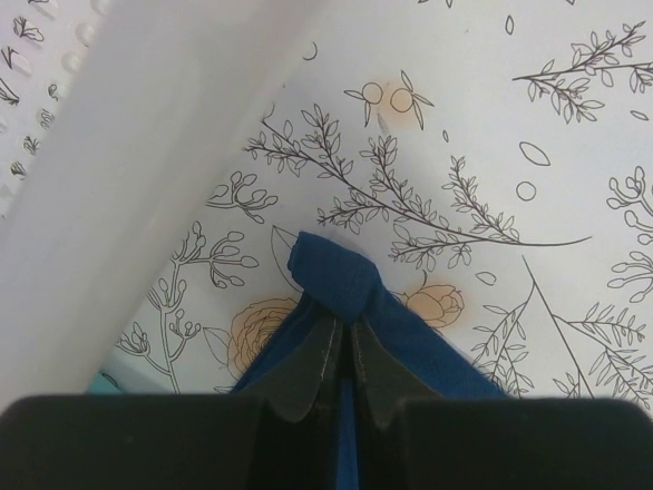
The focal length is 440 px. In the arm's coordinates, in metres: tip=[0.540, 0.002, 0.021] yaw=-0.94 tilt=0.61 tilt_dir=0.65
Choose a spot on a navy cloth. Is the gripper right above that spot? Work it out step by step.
Navy cloth: at (340, 281)
Where the gripper would land: (343, 321)
Gap right in the picture ≈ -0.001 m
Gap up in the picture ≈ 0.016 m
Picture right, in the arm's axes = (cos(yaw), sin(yaw)) = (cos(-0.94), sin(-0.94)) = (0.590, -0.808)
Picture up, in the arm's axes = (-sin(yaw), cos(yaw)) = (0.808, 0.590)
Move = gap right × picture right + gap up × picture up = -0.001 × (0.590, -0.808) + 0.016 × (0.808, 0.590) = (0.012, 0.010) m
Target = tip + move = (0.540, 0.002) + (0.012, 0.010) = (0.552, 0.012) m
Length of the move = √(0.012² + 0.010²) = 0.016 m
Lined up (within 0.02 m)? 0.016 < 0.02, so yes
